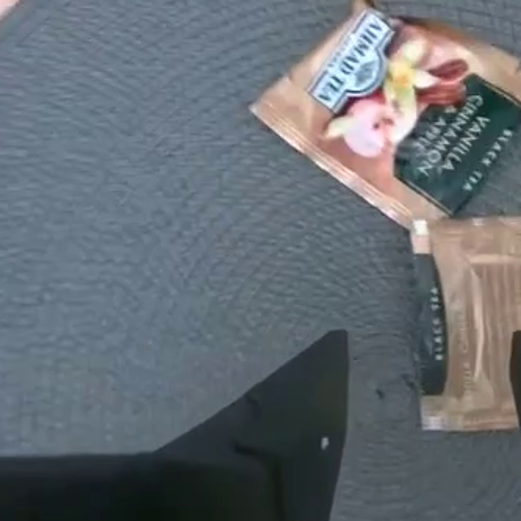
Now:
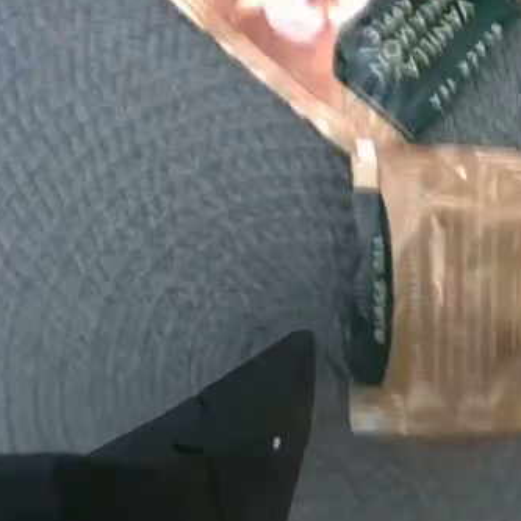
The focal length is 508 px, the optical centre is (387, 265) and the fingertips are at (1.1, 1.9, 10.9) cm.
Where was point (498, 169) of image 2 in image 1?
[516, 233]
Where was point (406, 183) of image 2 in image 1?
[450, 248]
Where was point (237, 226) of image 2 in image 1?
[334, 286]
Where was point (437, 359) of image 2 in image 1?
[482, 372]
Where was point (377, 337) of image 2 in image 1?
[438, 359]
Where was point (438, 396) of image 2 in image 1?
[486, 400]
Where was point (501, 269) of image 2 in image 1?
out of view
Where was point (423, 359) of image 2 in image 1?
[472, 372]
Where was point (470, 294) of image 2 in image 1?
[503, 324]
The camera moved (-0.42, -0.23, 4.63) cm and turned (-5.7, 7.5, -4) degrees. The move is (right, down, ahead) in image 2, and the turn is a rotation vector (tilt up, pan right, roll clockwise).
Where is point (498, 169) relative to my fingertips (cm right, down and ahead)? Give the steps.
In image 1: (516, 233)
Lens distortion: small
Without the rotation = (516, 233) rotated by (5.7, -7.5, 4) degrees = (452, 190)
Parallax in x = 452 − 498 = -46 px
Pixels from centre = 452 − 387 = 65 px
Depth = (focal length × move right − pixels from centre × move ahead) / parallax = (508 × (-0.42) − 65 × 4.63) / (-46) = (-213.36 − 300.95) / (-46) = -514.31 / (-46) = 11.2 cm
Right of the camera = (x − centre x) × depth / focal length = (498 − 387) × 11.2 / 508 = 2.4 cm
Down from the camera = (y − centre y) × depth / focal length = (169 − 265) × 11.2 / 508 = -2.1 cm
Offset = (right, down, depth) − fingertips = (2.4, -2.1, 11.2) − (1.1, 1.9, 10.9) = (1.3, -4.0, 0.3) cm
Between the fingers? no
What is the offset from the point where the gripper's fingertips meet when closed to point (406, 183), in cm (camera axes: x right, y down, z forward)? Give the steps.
In image 1: (450, 248)
Lens distortion: small, but there's too little parallax to triangulate reliably
Depth by eye ≈ 11.3 cm
Right of the camera = (x − centre x) × depth / focal length = (406 − 387) × 11.3 / 508 = 0.4 cm
Down from the camera = (y − centre y) × depth / focal length = (183 − 265) × 11.3 / 508 = -1.8 cm
Offset = (right, down, depth) − fingertips = (0.4, -1.8, 11.3) − (1.1, 1.9, 10.9) = (-0.7, -3.7, 0.4) cm
Between the fingers? no
